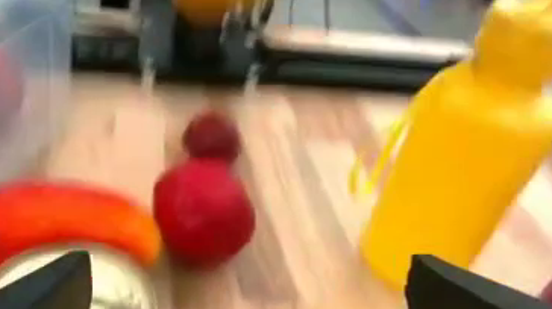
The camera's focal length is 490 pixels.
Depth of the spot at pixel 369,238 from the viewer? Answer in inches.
13.8 inches
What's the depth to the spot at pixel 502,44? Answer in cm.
26.4 centimetres
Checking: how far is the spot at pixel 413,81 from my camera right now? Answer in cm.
59.9 centimetres
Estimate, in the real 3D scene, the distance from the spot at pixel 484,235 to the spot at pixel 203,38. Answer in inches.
13.5 inches
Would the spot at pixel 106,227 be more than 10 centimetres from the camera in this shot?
Yep
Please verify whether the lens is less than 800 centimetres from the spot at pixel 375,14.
Yep
